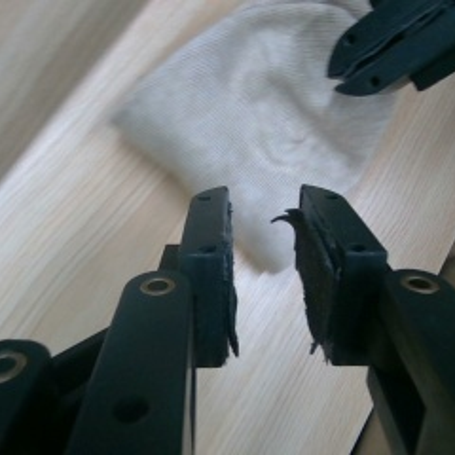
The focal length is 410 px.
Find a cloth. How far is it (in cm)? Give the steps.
Position in the image: (236, 116)
Endpoints: (205, 32), (356, 178)
Apparent size = sqrt((356 - 205)**2 + (178 - 32)**2) = 210 px
Actual size ~ 8.9 cm
Depth = focal length * actual size / apparent size = 410 * 8.9 / 210 = 17.4 cm
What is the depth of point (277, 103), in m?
0.173
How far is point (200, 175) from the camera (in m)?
0.159
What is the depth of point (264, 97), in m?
0.171
